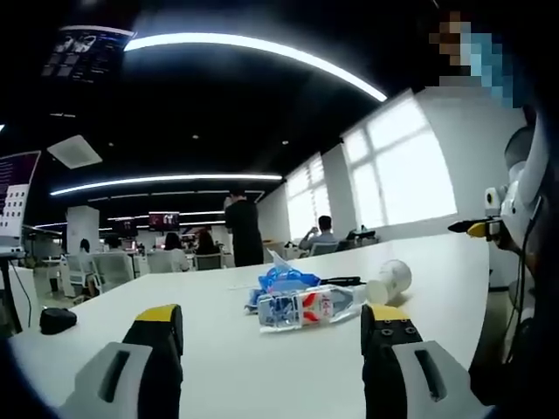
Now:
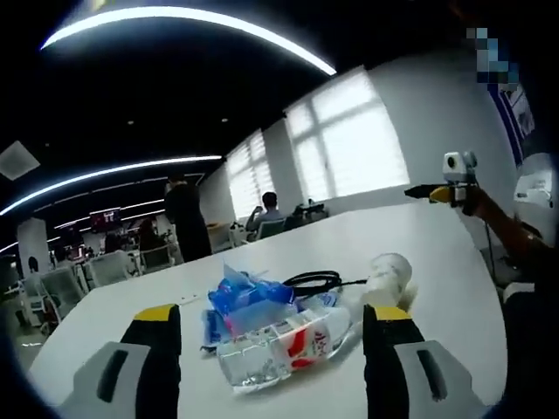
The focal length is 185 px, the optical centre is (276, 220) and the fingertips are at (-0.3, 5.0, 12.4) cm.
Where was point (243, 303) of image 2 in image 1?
[283, 278]
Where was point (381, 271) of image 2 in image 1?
[383, 270]
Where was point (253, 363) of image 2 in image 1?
[279, 308]
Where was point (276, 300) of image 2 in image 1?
[306, 283]
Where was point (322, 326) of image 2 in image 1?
[328, 292]
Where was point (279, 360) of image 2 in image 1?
[297, 310]
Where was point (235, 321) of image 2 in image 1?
[275, 289]
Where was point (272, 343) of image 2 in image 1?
[294, 297]
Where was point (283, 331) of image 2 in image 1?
[302, 292]
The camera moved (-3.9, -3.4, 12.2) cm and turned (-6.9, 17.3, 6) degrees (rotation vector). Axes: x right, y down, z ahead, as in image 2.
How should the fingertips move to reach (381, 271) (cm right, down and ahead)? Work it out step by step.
Match in image 1: (383, 270)
Lens distortion: too large to triangulate
Depth by eye ≈ 22.0 cm
Right of the camera ≈ 14.5 cm
Down from the camera ≈ 7.1 cm
Offset = (right, down, depth) - fingertips = (14.5, 7.1, 22.0) - (-0.3, 5.0, 12.4) = (14.8, 2.1, 9.6) cm
Is that point where the fingertips would close? no
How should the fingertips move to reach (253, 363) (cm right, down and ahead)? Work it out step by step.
Match in image 1: (279, 308)
Lens distortion: too large to triangulate
Depth by eye ≈ 13.8 cm
Right of the camera ≈ -2.2 cm
Down from the camera ≈ 13.7 cm
Offset = (right, down, depth) - fingertips = (-2.2, 13.7, 13.8) - (-0.3, 5.0, 12.4) = (-1.9, 8.7, 1.4) cm
Is that point where the fingertips would close? no
